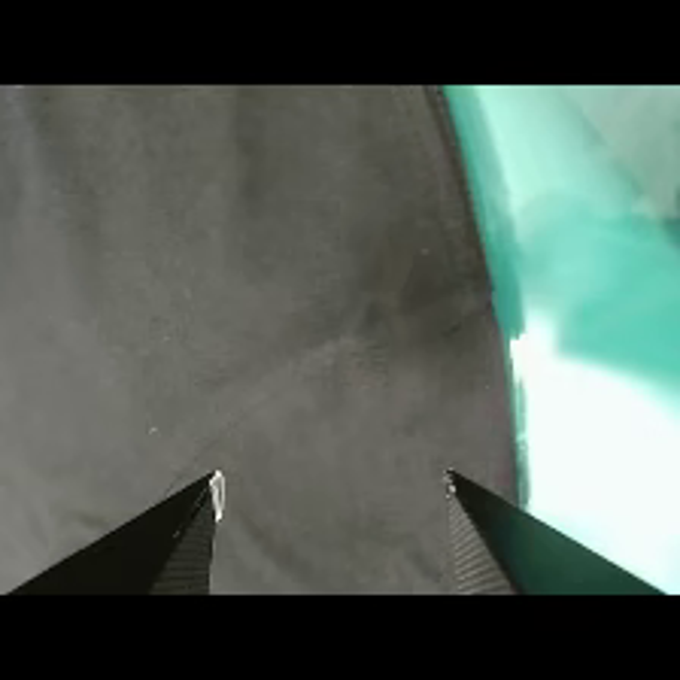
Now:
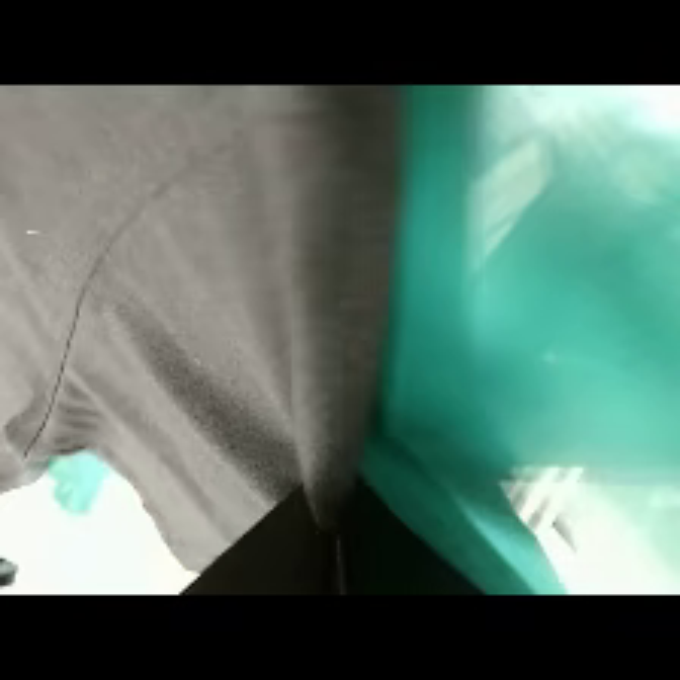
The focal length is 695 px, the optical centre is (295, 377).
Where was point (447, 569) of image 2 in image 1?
on the gripper
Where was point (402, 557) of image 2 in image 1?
on the gripper
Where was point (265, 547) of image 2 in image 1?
on the gripper
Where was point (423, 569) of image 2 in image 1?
on the gripper
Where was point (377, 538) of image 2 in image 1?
on the gripper
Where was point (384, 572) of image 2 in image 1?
on the gripper
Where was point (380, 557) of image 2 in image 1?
on the gripper
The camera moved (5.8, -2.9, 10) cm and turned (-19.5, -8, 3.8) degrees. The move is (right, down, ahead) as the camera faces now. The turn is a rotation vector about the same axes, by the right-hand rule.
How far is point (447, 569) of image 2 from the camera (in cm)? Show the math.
Same point in image 1: it moves with the camera, so can't triangulate
Depth ≈ 11.3 cm
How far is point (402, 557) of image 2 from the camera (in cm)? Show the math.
Same point in image 1: it moves with the camera, so can't triangulate
Depth ≈ 11.7 cm
